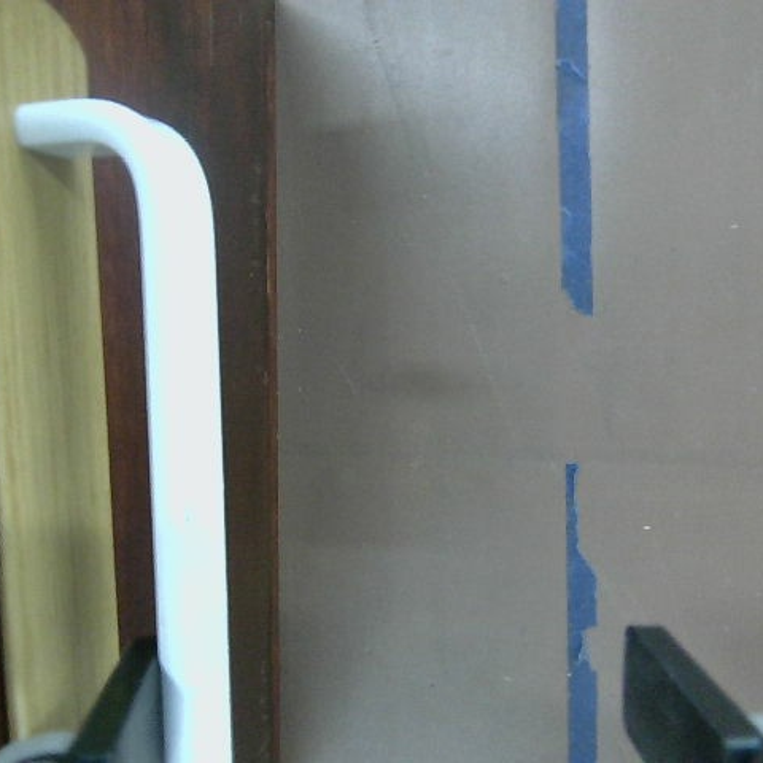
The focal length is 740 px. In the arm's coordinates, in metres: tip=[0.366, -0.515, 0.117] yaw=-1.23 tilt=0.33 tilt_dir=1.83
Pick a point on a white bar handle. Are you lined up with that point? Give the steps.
White bar handle: pixel (80, 126)
Going straight down, the gripper lands at: (479, 518)
Offset right in the image ≈ -0.048 m
Offset up in the image ≈ 0.107 m
Image right, in the arm's axes = (cos(yaw), sin(yaw)) = (cos(-1.23), sin(-1.23)) = (0.334, -0.942)
Image up, in the arm's axes = (-sin(yaw), cos(yaw)) = (0.942, 0.334)
Move = offset right × image right + offset up × image up = -0.048 × (0.334, -0.942) + 0.107 × (0.942, 0.334) = (0.085, 0.081) m
New position = tip + move = (0.366, -0.515) + (0.085, 0.081) = (0.451, -0.434) m
Distance to move = √(0.085² + 0.081²) = 0.117 m
Lined up (within 0.02 m)? 0.117 ≥ 0.02, so no
